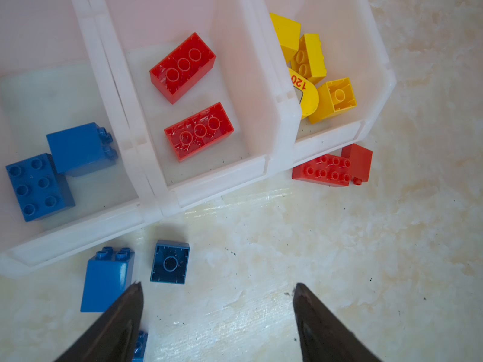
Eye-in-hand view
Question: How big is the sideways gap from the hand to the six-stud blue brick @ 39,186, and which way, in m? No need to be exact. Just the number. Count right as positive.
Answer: -0.15

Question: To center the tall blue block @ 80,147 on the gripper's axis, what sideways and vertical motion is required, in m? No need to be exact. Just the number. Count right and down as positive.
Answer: (-0.12, -0.03)

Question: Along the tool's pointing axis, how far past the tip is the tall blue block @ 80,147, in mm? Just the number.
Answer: 99

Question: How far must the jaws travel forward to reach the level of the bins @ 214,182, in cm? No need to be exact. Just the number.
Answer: 10

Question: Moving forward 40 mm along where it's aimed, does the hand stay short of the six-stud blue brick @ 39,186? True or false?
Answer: true

